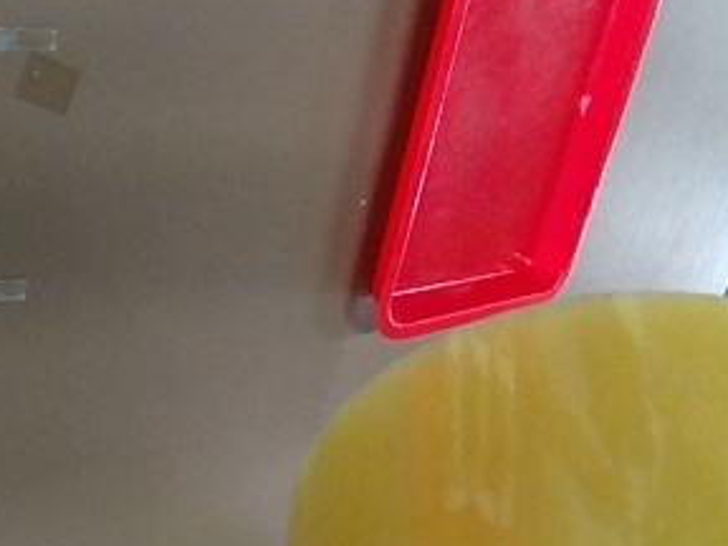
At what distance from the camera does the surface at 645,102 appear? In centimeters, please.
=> Roughly 95.5 cm from the viewpoint.
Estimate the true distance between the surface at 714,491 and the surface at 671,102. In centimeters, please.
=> It's about 95.5 cm.
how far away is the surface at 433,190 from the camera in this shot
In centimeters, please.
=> The depth is 75.1 cm.
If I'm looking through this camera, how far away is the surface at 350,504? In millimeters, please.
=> Maybe 124 mm.
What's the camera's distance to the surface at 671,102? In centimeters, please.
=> Its depth is about 99.6 cm.
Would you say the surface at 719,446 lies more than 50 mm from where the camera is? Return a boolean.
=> true
